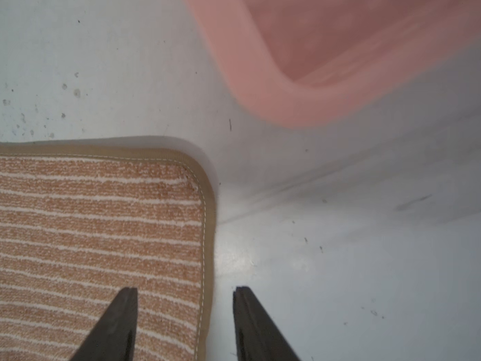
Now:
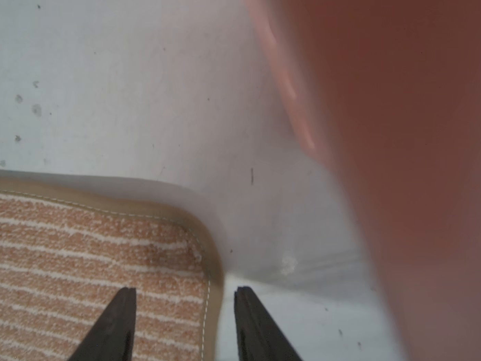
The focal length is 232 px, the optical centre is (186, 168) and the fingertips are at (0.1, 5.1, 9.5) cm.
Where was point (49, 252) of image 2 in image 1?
[87, 198]
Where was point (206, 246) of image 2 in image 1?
[201, 180]
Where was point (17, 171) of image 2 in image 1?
[62, 140]
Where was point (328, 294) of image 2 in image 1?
[293, 209]
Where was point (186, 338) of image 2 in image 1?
[190, 256]
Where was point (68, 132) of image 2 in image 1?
[99, 106]
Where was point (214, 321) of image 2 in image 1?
[211, 239]
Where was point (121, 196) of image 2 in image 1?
[139, 146]
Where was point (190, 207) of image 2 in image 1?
[188, 151]
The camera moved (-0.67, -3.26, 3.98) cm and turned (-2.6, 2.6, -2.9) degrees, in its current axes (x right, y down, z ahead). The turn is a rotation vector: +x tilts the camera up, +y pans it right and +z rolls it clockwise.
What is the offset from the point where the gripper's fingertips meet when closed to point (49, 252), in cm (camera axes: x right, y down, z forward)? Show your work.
In image 1: (87, 198)
Lens distortion: small
With the camera's turn undone = (87, 198) rotated by (2.6, -2.6, 2.9) degrees = (74, 182)
Parallax in y = 182 - 252 = -70 px
Pixels from centre = 182 - 168 = 14 px
Depth = (focal length * move down - pixels from centre * move ahead) / parallax = (232 * (-3.26) - 14 * 3.98) / (-70) = (-756.32 - 55.72) / (-70) = -812.04 / (-70) = 11.6 cm
Right of the camera: about -6.9 cm
Down from the camera: about 3.9 cm
Offset = (right, down, depth) - fingertips = (-6.9, 3.9, 11.6) - (0.1, 5.1, 9.5) = (-7.0, -1.2, 2.1) cm
Between the fingers? no
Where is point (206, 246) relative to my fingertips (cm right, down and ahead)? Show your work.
In image 1: (201, 180)
Lens distortion: small
With the camera's turn undone = (201, 180) rotated by (2.6, -2.6, 2.9) degrees = (190, 170)
Parallax in y = 170 - 246 = -76 px
Pixels from centre = 170 - 168 = 2 px
Depth = (focal length * move down - pixels from centre * move ahead) / parallax = (232 * (-3.26) - 2 * 3.98) / (-76) = (-756.32 - 7.96) / (-76) = -764.28 / (-76) = 10.1 cm
Right of the camera: about 0.9 cm
Down from the camera: about 3.2 cm
Offset = (right, down, depth) - fingertips = (0.9, 3.2, 10.1) - (0.1, 5.1, 9.5) = (0.8, -1.9, 0.6) cm
Between the fingers? maybe
